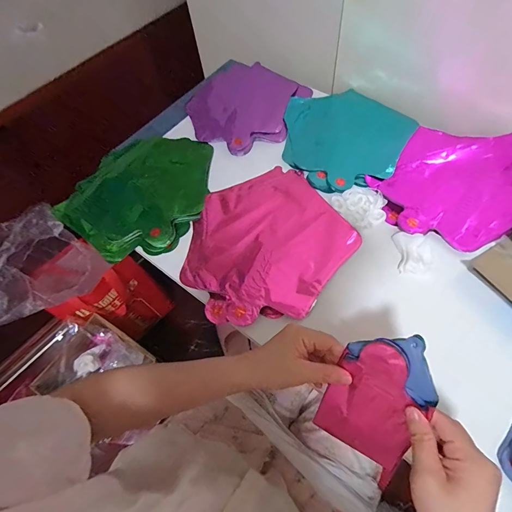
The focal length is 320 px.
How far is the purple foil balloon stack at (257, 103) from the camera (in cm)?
65.1
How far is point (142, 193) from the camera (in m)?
0.542
